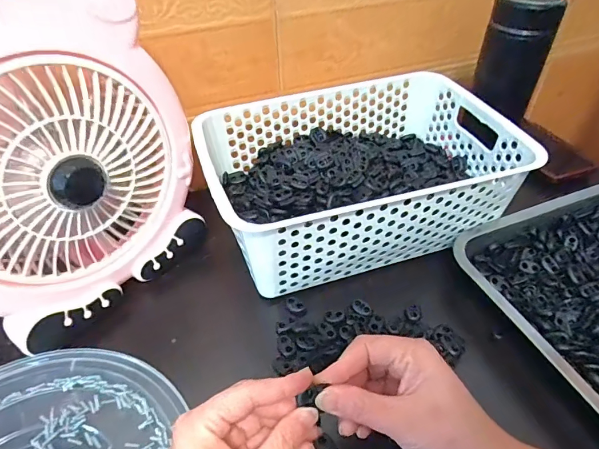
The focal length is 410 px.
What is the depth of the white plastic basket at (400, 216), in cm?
44.8
